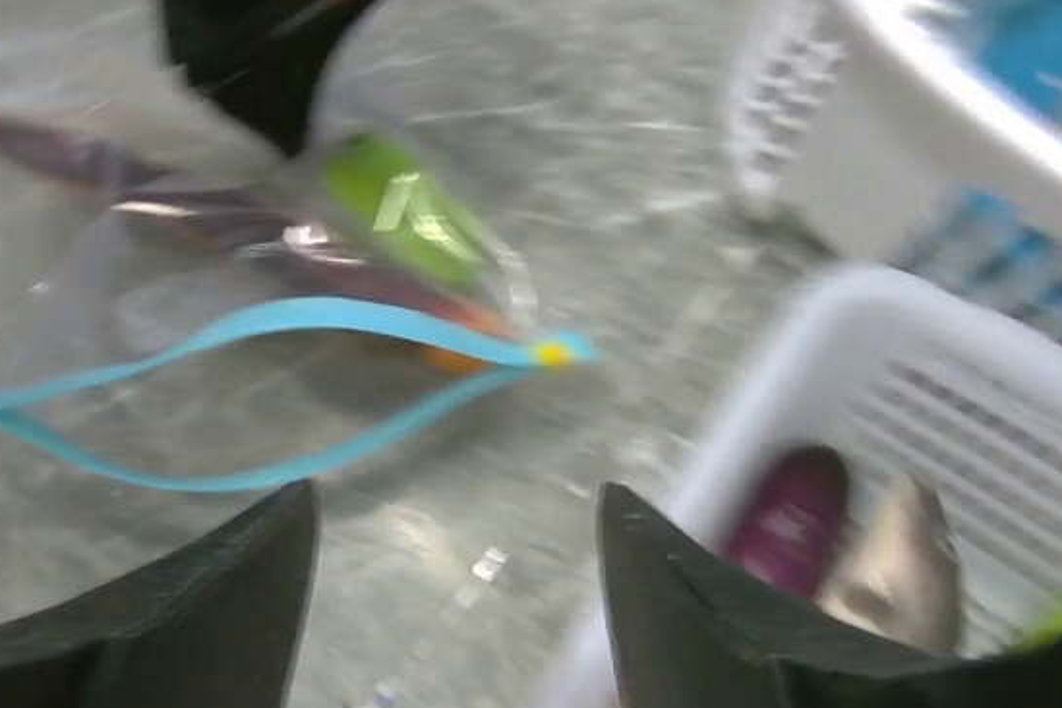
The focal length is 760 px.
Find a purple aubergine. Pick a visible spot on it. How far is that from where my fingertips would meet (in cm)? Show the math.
Where the fingertips would meet: pixel (454, 502), depth ≈ 14.9 cm
Purple aubergine: pixel (797, 519), depth ≈ 30.4 cm
Ahead = object depth - fingertip depth = 30.4 - 14.9 = 15.5 cm
Right of the fingertips ≈ 13.2 cm
Down from the fingertips ≈ 2.6 cm
Total distance = √(ahead² + right² + down²) = √(15.5² + 13.2² + 2.6²) = 20.5 cm
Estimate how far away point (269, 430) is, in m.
0.355
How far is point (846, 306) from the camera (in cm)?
27.9
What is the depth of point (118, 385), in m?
0.359
